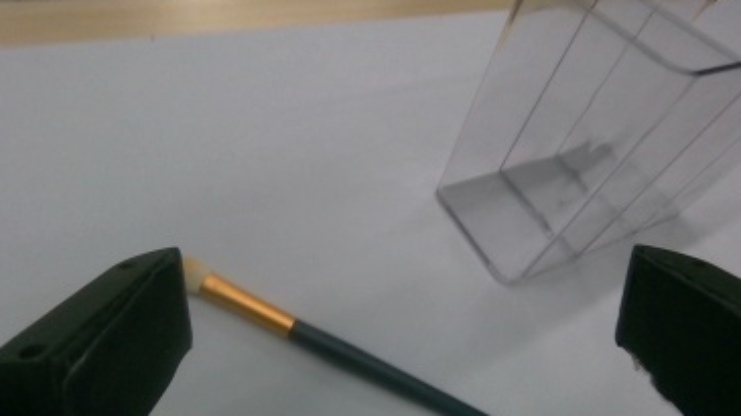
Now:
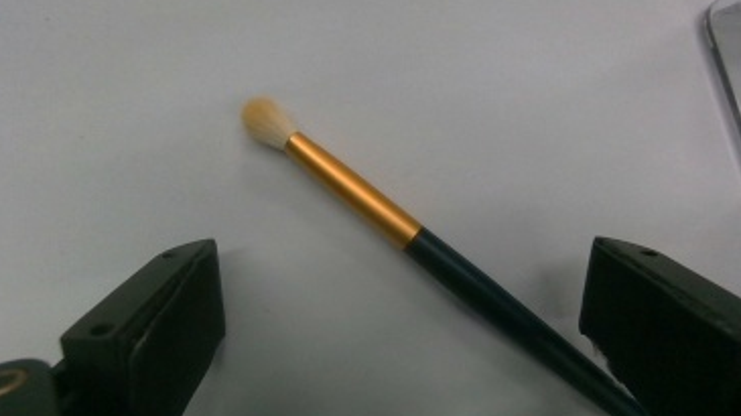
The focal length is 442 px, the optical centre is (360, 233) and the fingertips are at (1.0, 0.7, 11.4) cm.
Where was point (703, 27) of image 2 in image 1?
[438, 198]
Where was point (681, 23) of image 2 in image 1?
[427, 197]
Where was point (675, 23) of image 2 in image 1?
[424, 198]
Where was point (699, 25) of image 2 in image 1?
[436, 197]
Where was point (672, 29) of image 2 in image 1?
[424, 201]
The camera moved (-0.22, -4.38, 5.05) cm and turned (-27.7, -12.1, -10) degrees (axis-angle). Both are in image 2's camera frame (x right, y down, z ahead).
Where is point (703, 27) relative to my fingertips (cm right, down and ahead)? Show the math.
Same point in image 1: (438, 198)
Lens distortion: small
Corrected for the turn = (438, 198) rotated by (27.7, 12.1, 10) degrees = (593, -28)
Parallax in x = 593 − 703 = -110 px
Pixels from centre = 593 − 360 = 233 px
Depth = (focal length × move right − pixels from centre × move ahead) / parallax = (442 × (-0.22) − 233 × 5.05) / (-110) = (-97.24 − 1176.65) / (-110) = -1273.89 / (-110) = 11.6 cm
Right of the camera = (x − centre x) × depth / focal length = (703 − 360) × 11.6 / 442 = 9.0 cm
Down from the camera = (y − centre y) × depth / focal length = (27 − 233) × 11.6 / 442 = -5.4 cm
From the fingertips = (right, down, depth) − fingertips = (9.0, -5.4, 11.6) − (1.0, 0.7, 11.4) = (8.0, -6.1, 0.2) cm
Would the fingertips close on that exact spot? no
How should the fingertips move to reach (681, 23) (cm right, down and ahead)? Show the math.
Same point in image 1: (427, 197)
Lens distortion: small
Corrected for the turn = (427, 197) rotated by (27.7, 12.1, 10) degrees = (579, -31)
Parallax in x = 579 − 681 = -102 px
Pixels from centre = 579 − 360 = 219 px
Depth = (focal length × move right − pixels from centre × move ahead) / parallax = (442 × (-0.22) − 219 × 5.05) / (-102) = (-97.24 − 1105.95) / (-102) = -1203.19 / (-102) = 11.8 cm
Right of the camera = (x − centre x) × depth / focal length = (681 − 360) × 11.8 / 442 = 8.6 cm
Down from the camera = (y − centre y) × depth / focal length = (23 − 233) × 11.8 / 442 = -5.6 cm
From the fingertips = (right, down, depth) − fingertips = (8.6, -5.6, 11.8) − (1.0, 0.7, 11.4) = (7.6, -6.3, 0.4) cm
Would the fingertips close on that exact spot? no
